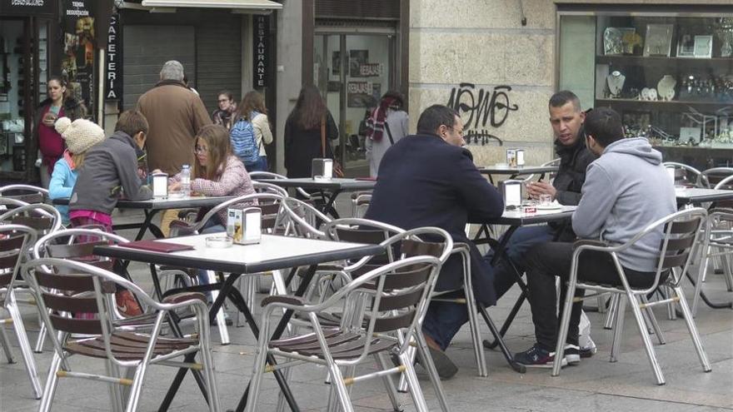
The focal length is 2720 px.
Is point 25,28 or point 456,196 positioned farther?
point 25,28

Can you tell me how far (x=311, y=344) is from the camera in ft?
37.8

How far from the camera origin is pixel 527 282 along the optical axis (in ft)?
51.8

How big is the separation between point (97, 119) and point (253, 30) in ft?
25.6

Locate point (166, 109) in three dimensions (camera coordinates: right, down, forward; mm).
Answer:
(-1765, -851, 23969)

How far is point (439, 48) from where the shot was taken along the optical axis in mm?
29969

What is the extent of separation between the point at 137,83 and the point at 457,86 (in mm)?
6048

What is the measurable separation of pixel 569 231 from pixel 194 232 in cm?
245

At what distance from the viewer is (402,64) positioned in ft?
128

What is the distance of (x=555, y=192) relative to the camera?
56.4ft

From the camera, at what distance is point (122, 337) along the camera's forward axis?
38.2ft

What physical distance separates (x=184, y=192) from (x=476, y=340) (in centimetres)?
430

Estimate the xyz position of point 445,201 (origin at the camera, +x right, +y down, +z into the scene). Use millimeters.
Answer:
(429, -23, 14836)

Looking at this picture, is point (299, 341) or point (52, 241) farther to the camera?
point (52, 241)

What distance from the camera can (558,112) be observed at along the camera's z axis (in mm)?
17125

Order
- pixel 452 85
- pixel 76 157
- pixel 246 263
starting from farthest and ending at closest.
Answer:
pixel 452 85, pixel 76 157, pixel 246 263

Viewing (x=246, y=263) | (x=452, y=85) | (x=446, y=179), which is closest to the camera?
(x=246, y=263)

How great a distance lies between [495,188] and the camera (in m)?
15.2

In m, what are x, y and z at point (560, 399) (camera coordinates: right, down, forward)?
(0.99, 0.99, 13.93)

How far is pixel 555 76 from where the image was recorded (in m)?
30.1

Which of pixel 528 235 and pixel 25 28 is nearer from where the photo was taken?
pixel 528 235

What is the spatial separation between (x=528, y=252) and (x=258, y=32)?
962 inches

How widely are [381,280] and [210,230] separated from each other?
7.11 metres
